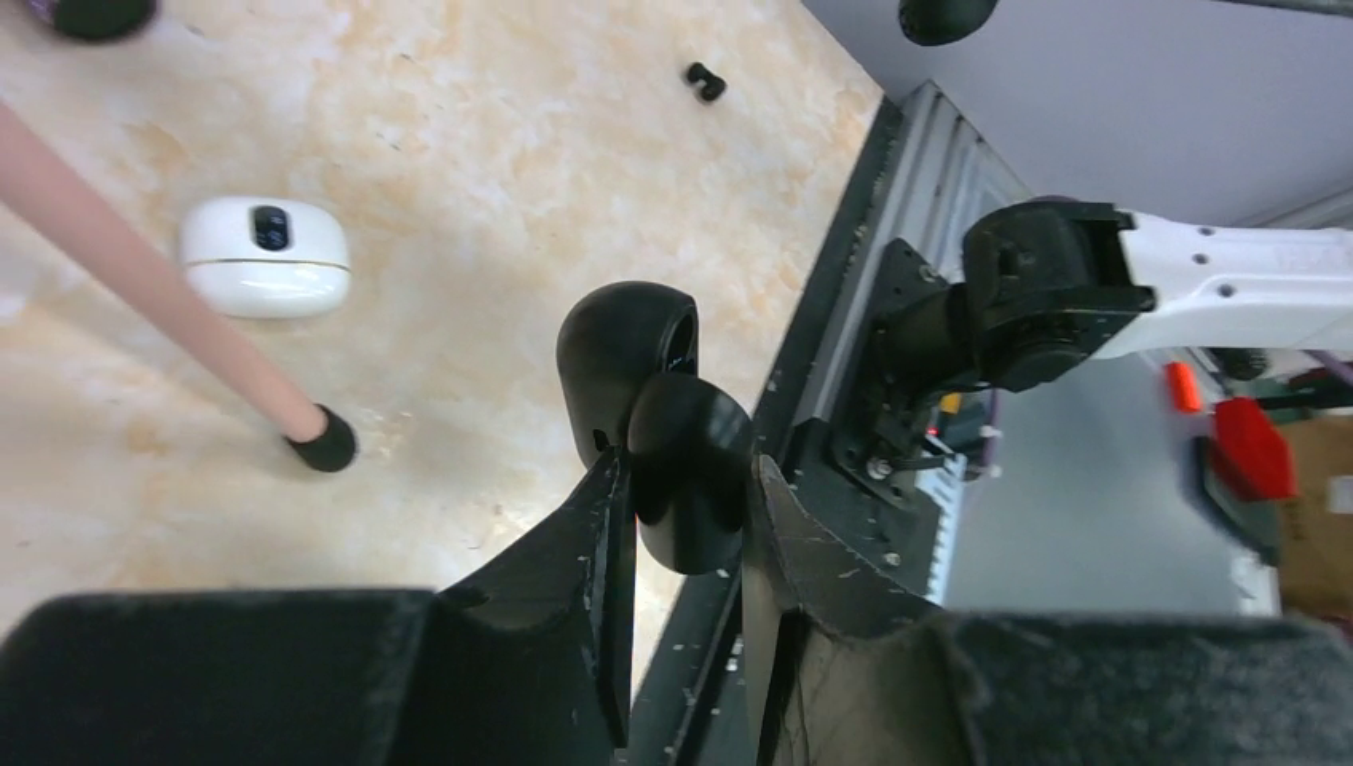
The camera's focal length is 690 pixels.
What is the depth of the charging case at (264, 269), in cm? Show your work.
Physical span ≈ 4.4 cm
Edges: (264, 198), (264, 318)
Span in the image = 318 − 198 = 120 px
Distance from the camera = focal length × physical span ÷ span in the image = 690 × 4.4 ÷ 120 = 25.3 cm
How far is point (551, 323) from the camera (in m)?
0.330
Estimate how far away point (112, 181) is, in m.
0.245
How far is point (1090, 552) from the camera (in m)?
0.527
